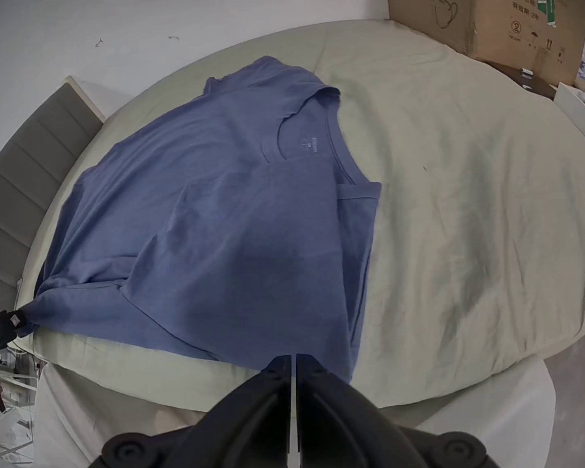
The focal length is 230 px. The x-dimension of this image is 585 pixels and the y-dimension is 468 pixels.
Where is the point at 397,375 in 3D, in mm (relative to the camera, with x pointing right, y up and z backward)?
(74, -96, -129)

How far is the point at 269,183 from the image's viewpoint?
0.228m

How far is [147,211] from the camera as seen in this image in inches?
10.70

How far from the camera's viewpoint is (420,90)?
0.278 metres

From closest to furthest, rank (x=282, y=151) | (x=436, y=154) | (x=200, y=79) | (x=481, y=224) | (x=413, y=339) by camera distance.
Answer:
(x=413, y=339), (x=481, y=224), (x=436, y=154), (x=282, y=151), (x=200, y=79)

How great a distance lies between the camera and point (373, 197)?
196 mm

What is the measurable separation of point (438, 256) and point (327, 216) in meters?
0.096

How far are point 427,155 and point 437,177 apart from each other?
0.032 m

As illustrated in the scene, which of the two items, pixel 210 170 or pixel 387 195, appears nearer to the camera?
pixel 387 195

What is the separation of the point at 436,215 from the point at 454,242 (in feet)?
0.094

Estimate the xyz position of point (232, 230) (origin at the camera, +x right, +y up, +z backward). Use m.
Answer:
(-0.055, 0.004, -0.209)

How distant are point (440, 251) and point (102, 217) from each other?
1.549ft

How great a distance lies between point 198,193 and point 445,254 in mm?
252

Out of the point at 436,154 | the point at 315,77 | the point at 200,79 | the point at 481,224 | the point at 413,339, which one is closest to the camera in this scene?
the point at 413,339

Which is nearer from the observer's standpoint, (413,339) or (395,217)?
(413,339)

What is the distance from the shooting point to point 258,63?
482 mm

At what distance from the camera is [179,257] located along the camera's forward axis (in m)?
0.212

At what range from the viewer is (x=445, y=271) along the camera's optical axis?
14.8cm

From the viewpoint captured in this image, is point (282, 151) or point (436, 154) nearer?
point (436, 154)

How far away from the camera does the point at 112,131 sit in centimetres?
63.1

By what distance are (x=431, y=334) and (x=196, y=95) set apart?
63.0 centimetres

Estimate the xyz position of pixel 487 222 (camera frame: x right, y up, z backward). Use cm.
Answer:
(17.1, 1.6, -15.7)

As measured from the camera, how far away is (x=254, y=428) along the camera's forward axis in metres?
0.054
